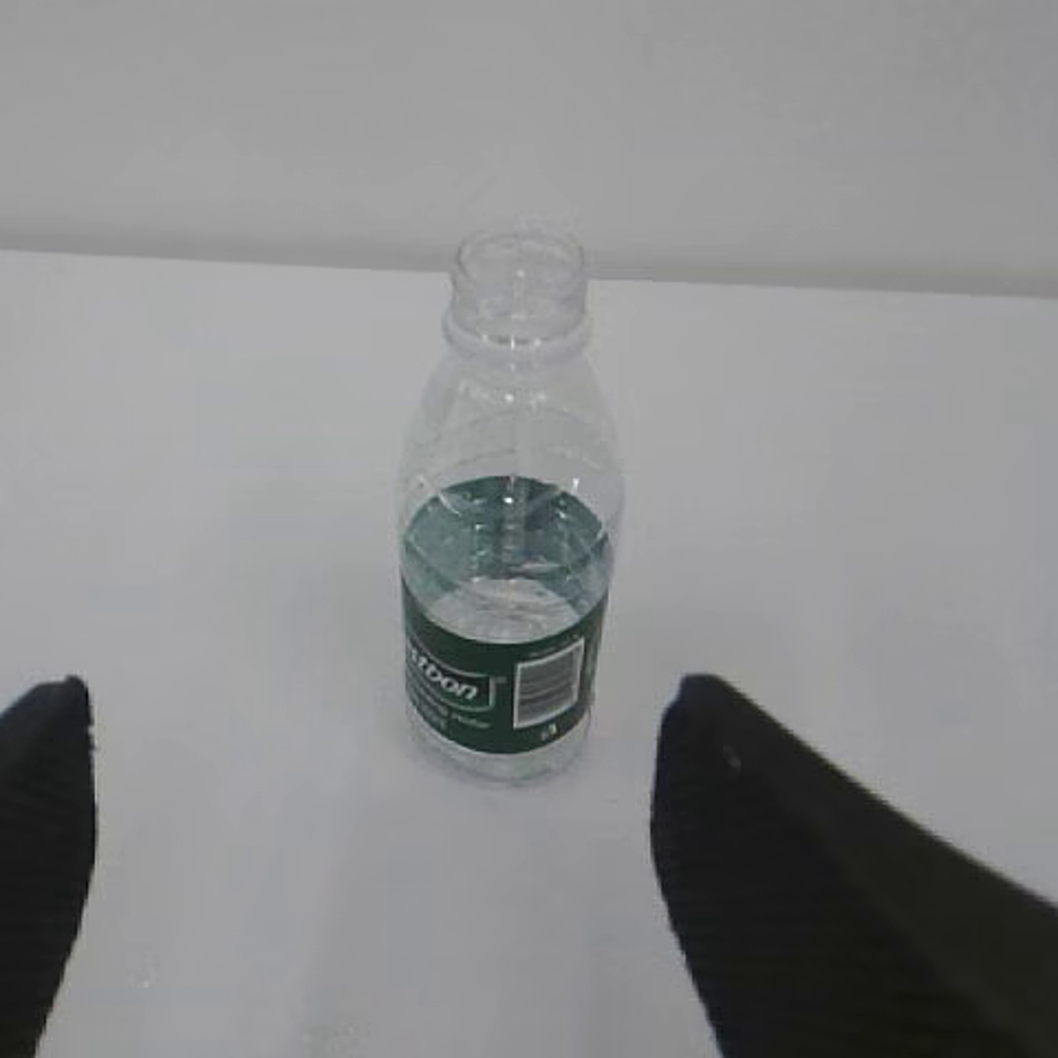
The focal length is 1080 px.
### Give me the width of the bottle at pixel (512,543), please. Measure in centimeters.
5.5 cm

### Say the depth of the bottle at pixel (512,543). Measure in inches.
10.4 in

